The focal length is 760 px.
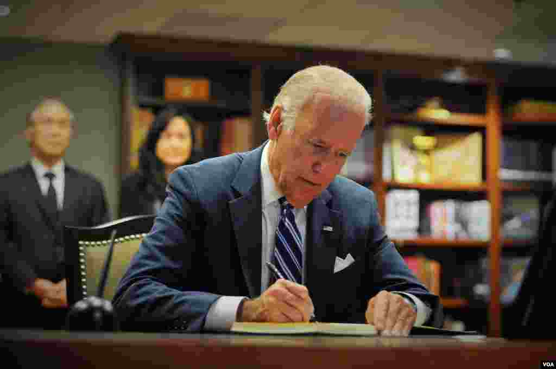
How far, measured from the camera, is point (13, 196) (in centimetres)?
407

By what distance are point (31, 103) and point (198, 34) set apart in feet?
4.39

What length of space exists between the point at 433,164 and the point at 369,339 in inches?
209

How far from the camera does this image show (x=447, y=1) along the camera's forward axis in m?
4.57

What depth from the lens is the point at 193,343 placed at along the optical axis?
742 millimetres

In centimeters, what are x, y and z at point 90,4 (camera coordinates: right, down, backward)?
(-116, -111, -471)

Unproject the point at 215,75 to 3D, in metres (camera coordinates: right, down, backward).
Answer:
(-0.48, -0.84, -5.90)

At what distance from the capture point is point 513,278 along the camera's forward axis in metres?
6.14

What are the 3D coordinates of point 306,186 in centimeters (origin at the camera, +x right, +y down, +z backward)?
(7, 1, -175)

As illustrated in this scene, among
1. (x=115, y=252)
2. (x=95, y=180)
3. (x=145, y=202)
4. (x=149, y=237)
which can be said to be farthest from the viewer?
(x=95, y=180)

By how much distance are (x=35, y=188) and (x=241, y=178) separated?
8.69 feet

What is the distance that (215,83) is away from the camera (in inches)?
233

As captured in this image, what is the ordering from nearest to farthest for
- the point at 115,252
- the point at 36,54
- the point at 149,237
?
the point at 149,237, the point at 115,252, the point at 36,54

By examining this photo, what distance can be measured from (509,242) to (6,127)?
3998 millimetres

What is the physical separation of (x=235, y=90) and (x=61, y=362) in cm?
531

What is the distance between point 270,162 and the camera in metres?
1.84

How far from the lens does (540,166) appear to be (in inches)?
247

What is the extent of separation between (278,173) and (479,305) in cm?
466

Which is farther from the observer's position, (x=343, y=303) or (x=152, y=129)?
(x=152, y=129)

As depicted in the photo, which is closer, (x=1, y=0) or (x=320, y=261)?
(x=320, y=261)

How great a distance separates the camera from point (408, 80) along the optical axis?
621cm

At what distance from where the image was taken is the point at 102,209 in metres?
4.22

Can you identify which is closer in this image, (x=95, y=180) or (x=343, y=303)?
(x=343, y=303)
